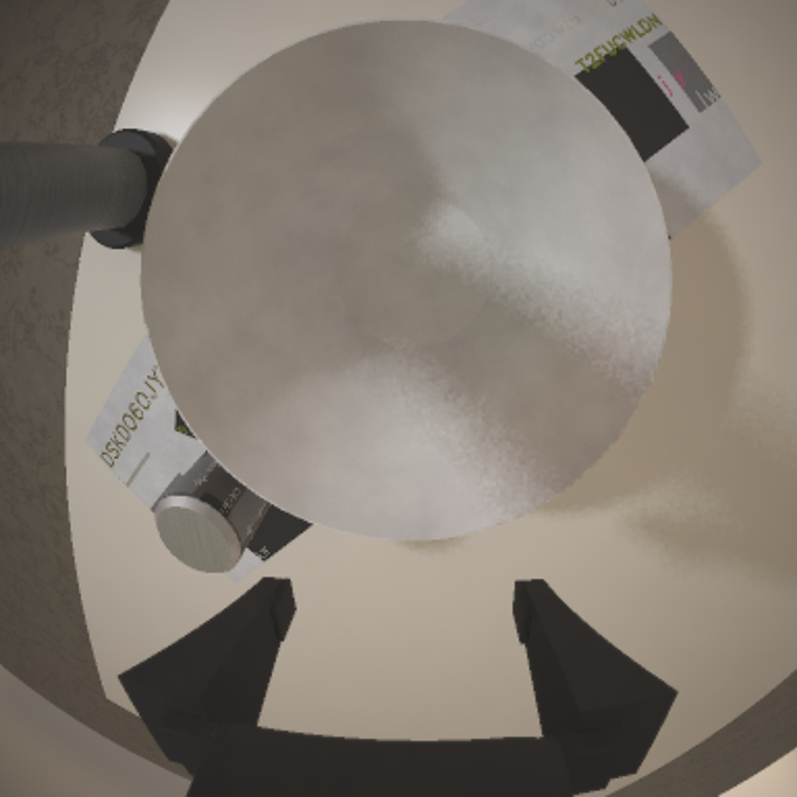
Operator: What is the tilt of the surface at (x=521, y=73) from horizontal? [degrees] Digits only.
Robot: 64
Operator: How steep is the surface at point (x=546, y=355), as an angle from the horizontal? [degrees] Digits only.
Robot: 60
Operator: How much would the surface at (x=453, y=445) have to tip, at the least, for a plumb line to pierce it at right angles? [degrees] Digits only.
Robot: 60
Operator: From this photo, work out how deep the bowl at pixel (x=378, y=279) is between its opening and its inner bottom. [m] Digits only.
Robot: 0.114
